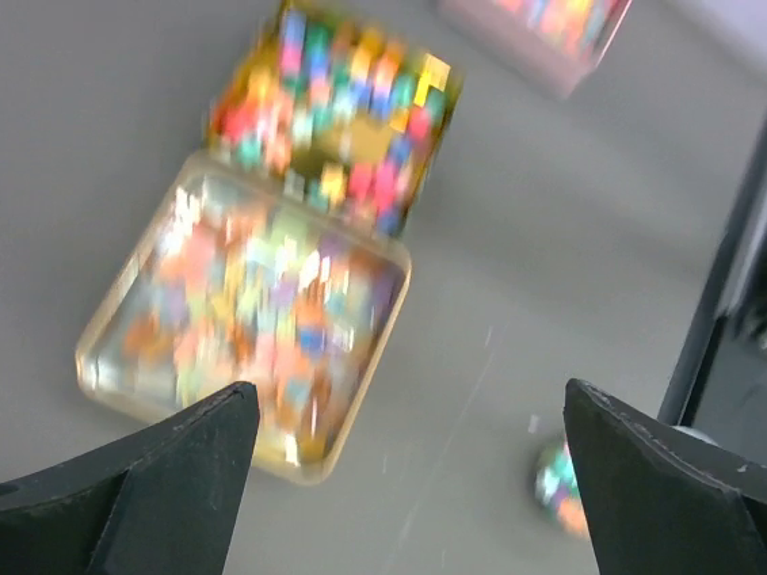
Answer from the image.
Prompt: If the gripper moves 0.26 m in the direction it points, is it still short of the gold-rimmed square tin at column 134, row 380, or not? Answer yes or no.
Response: no

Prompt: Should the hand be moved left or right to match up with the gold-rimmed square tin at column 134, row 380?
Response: left

